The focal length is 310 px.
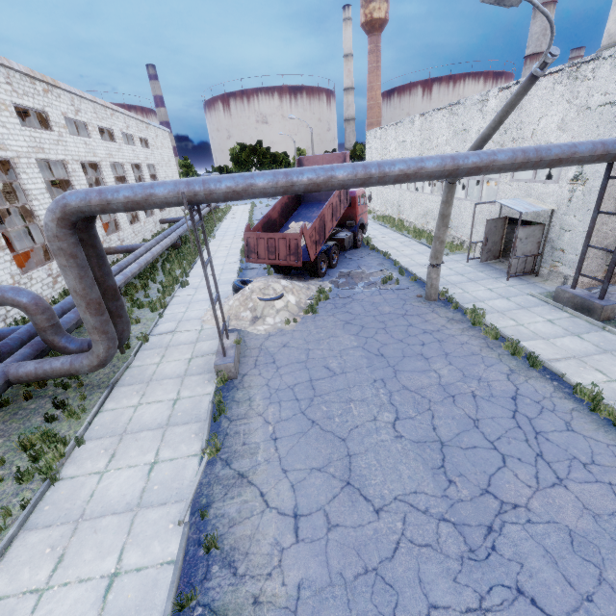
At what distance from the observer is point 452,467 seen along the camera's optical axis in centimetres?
589

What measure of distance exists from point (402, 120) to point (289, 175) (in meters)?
22.3

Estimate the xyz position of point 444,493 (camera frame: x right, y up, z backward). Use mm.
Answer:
(2413, -3283, -5457)

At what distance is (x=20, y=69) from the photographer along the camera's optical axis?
52.1 ft

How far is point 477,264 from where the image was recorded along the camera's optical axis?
1602cm

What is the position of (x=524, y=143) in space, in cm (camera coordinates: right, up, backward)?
(958, 728, -1366)

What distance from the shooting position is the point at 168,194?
6.85 m

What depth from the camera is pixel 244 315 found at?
1238cm

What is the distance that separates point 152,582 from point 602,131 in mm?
17075

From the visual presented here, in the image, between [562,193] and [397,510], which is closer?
[397,510]

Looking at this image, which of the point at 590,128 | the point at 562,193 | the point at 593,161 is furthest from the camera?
the point at 562,193

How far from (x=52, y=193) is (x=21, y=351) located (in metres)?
37.3

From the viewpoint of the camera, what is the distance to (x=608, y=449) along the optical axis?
5.94 m

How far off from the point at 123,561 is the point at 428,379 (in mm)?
7304

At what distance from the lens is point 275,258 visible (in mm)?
13906

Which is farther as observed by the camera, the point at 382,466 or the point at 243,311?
the point at 243,311

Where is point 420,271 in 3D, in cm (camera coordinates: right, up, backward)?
(572, 184, -1570)

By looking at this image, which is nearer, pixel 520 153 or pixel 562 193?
pixel 520 153

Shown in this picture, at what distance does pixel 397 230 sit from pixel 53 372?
22.8 meters

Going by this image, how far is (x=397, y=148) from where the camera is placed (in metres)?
25.8

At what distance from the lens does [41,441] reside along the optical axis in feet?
23.0

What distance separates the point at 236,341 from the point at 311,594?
6.41m

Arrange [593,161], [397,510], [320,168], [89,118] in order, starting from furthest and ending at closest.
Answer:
[89,118] → [593,161] → [320,168] → [397,510]
